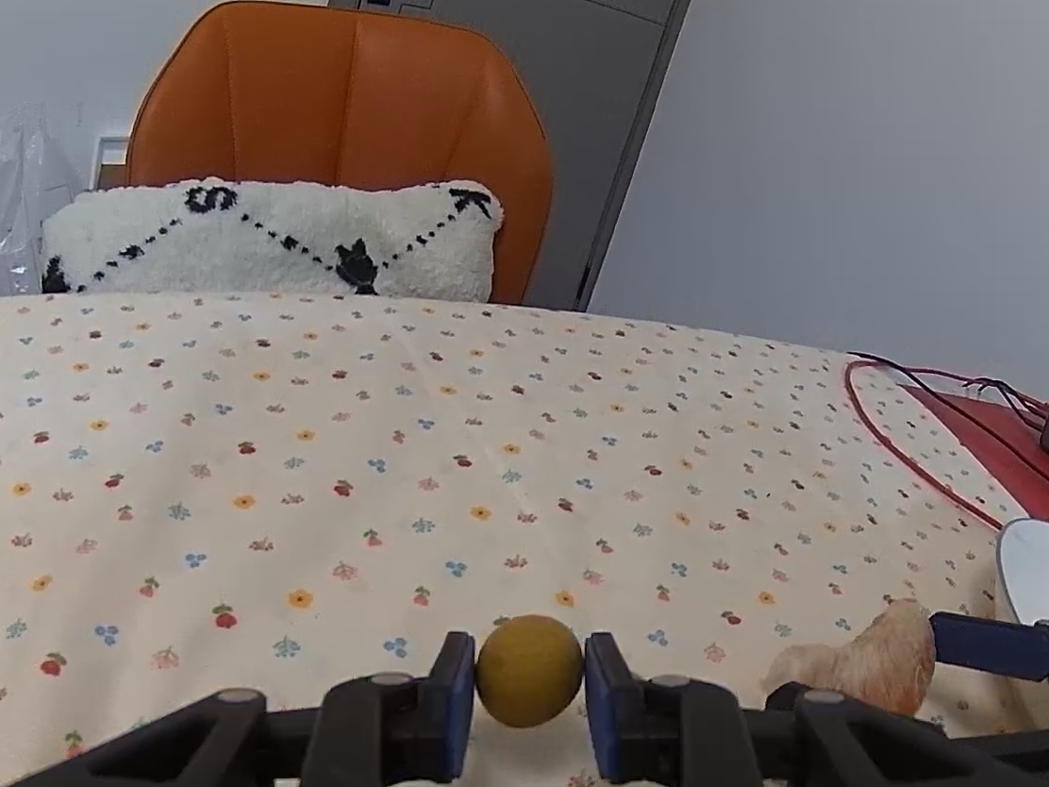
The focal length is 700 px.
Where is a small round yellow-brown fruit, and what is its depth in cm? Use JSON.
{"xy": [529, 668], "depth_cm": 14.4}
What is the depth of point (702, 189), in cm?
152.2
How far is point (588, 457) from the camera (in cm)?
31.4
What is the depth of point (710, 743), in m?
0.084
